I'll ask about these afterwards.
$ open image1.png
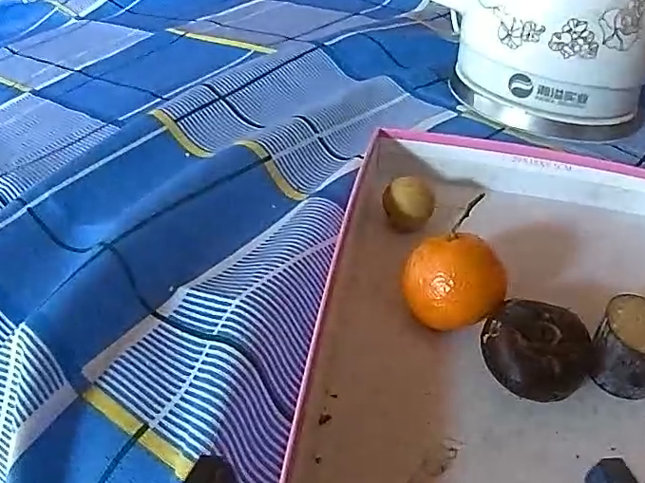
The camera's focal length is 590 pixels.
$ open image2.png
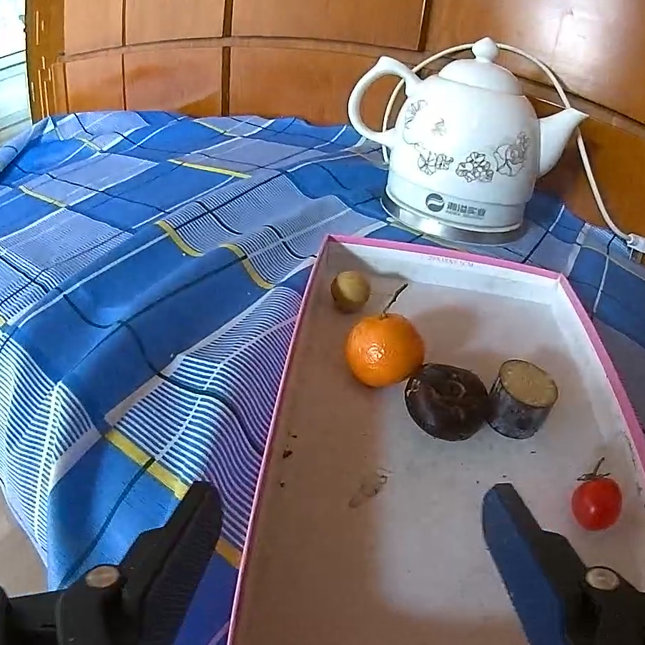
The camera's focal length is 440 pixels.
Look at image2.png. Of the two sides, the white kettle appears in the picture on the right.
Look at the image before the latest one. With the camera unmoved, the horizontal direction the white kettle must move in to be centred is left.
